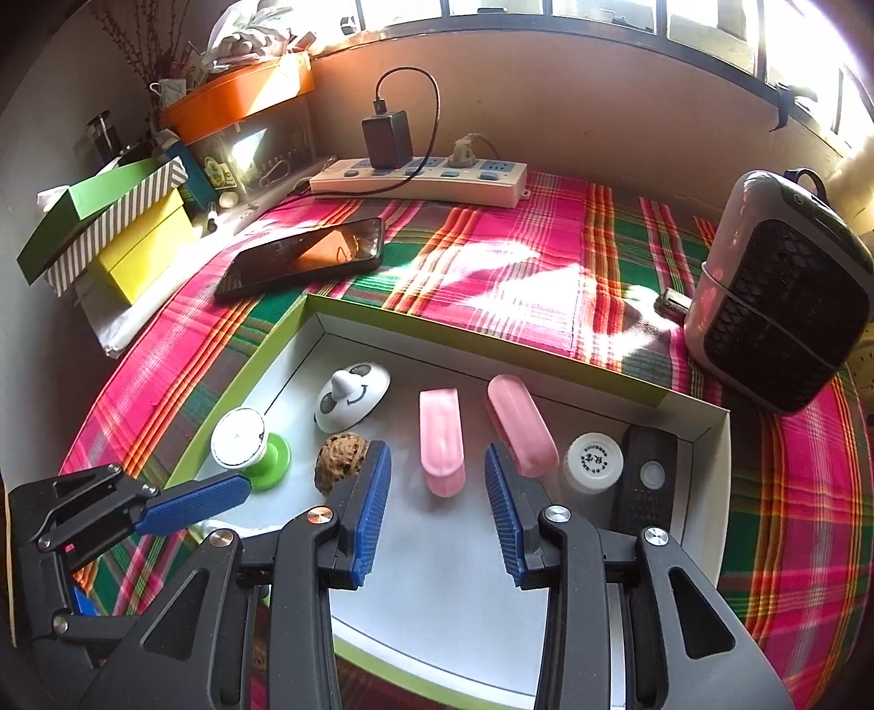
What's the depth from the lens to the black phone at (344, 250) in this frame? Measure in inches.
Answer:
Approx. 10.3 in
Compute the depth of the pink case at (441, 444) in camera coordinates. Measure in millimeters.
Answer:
Approx. 137 mm
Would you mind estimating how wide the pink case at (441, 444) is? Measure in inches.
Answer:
Approx. 0.7 in
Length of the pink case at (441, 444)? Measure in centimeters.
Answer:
Approx. 4.9 cm
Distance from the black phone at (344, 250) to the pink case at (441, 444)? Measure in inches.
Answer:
Approx. 7.6 in
